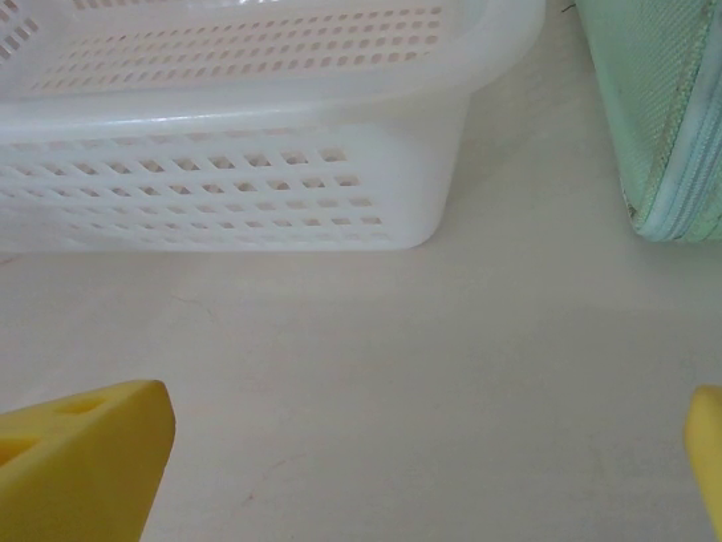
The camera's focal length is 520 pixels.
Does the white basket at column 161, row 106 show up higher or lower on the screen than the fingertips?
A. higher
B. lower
A
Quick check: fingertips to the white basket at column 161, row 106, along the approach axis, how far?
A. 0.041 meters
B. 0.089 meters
A
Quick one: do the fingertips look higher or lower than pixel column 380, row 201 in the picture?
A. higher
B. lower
B
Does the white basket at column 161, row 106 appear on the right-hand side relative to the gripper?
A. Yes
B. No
B
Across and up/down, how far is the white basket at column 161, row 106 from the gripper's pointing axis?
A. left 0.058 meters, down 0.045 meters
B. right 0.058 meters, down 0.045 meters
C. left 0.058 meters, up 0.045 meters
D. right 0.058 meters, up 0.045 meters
C
